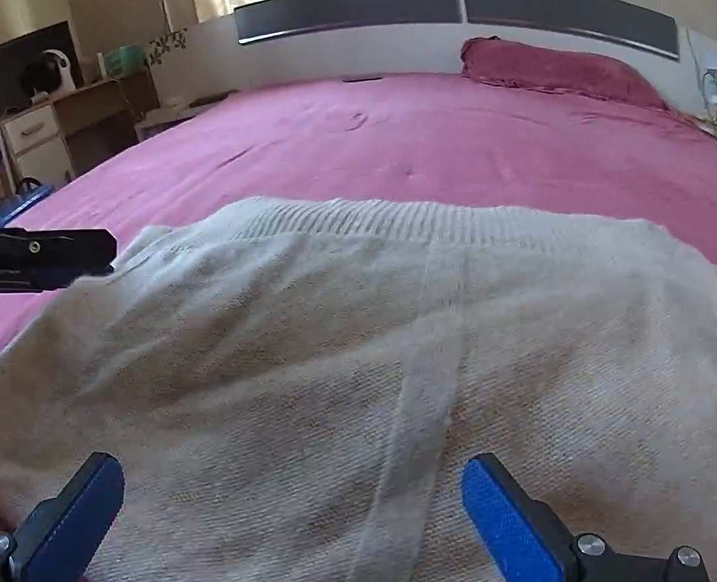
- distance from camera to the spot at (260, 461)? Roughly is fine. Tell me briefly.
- Close to 14 cm.
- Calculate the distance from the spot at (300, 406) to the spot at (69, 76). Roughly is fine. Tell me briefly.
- About 221 cm.
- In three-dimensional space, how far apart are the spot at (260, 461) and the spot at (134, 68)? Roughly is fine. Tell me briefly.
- 234 cm
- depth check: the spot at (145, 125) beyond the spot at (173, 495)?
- yes
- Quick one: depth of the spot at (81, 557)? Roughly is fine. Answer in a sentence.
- It's about 6 cm away.
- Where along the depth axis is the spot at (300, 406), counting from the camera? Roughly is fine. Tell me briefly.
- Around 16 cm.
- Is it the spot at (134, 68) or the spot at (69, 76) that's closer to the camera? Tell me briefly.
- Looks like the spot at (69, 76).
